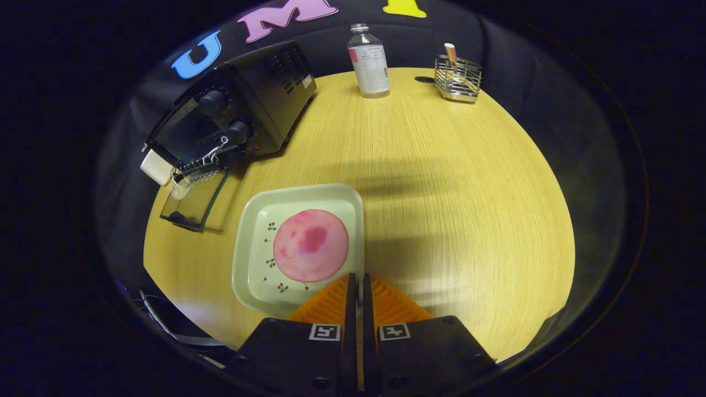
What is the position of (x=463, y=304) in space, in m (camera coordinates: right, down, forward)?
(0.091, 0.098, 0.114)

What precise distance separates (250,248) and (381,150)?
217mm

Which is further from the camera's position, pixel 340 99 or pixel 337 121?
pixel 340 99

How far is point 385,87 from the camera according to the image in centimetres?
27.7

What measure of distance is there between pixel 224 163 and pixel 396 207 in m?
0.269

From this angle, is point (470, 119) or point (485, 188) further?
point (470, 119)

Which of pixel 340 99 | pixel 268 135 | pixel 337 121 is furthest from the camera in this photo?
pixel 340 99

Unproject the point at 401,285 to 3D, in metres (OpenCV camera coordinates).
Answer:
(0.037, 0.078, 0.138)

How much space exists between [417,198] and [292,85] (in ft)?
0.962

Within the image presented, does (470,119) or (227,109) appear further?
(470,119)

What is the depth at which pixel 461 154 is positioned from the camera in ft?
0.634

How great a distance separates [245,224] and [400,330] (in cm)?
20.7

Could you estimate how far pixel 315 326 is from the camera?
65 millimetres

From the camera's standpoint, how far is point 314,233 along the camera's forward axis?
0.179m

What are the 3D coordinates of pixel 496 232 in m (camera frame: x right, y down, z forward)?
(0.135, 0.031, 0.138)

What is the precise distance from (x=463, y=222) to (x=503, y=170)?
0.108m

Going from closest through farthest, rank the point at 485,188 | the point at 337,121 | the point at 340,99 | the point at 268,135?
1. the point at 485,188
2. the point at 268,135
3. the point at 337,121
4. the point at 340,99

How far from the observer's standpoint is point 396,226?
167mm

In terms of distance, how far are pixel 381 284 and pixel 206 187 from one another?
38.8 cm

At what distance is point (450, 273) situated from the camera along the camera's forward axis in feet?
0.435

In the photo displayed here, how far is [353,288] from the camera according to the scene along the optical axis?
11.9cm

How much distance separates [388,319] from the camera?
0.260 feet

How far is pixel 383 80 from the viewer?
0.256 m
